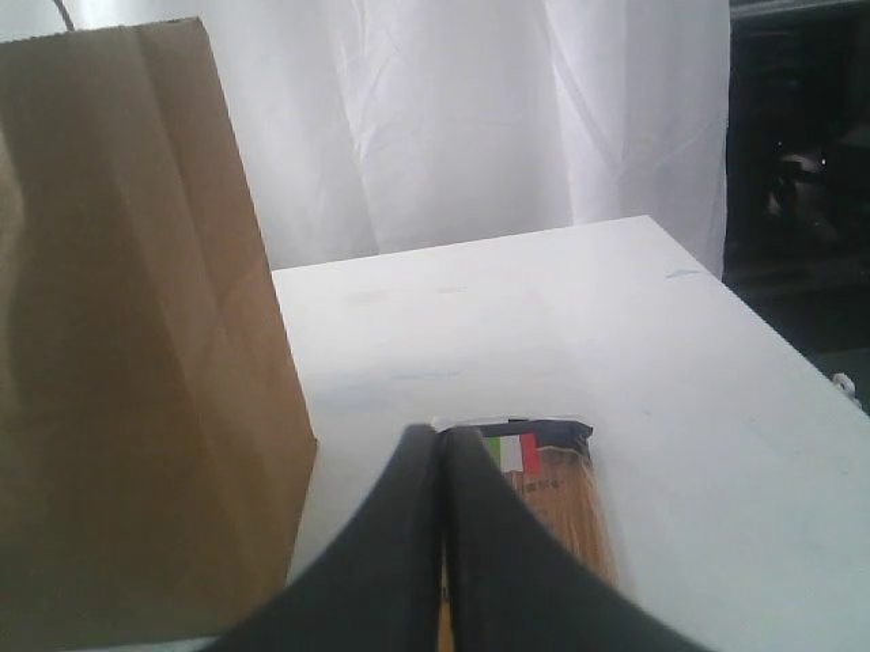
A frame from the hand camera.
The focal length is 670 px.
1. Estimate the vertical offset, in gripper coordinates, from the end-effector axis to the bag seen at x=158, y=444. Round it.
3 inches down
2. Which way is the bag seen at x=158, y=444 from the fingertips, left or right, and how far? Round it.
4 inches left
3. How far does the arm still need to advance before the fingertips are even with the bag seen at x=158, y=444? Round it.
around 5 inches
